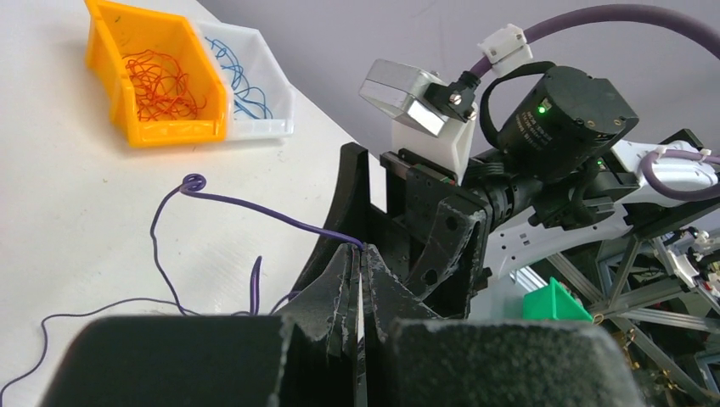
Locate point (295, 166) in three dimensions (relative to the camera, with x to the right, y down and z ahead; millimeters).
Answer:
(-113, -67, 601)

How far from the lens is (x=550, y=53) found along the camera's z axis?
0.62m

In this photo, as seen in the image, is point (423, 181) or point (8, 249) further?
point (8, 249)

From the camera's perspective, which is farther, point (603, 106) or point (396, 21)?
point (396, 21)

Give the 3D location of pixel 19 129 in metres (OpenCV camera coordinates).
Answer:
(-0.359, -0.081, 0.378)

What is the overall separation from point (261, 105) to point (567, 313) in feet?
2.40

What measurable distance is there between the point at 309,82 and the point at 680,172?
2.063 feet

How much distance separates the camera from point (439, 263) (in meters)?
0.20

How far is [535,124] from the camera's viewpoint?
0.728 ft

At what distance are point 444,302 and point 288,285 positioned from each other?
29.4 centimetres

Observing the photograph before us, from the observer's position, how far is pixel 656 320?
212.1cm

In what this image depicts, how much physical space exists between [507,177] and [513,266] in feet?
0.99

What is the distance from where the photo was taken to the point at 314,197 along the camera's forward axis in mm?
589

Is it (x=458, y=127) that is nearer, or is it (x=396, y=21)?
(x=458, y=127)

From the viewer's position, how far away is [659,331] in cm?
236.1

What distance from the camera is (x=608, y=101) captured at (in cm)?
22.2

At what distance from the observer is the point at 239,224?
47.9 cm
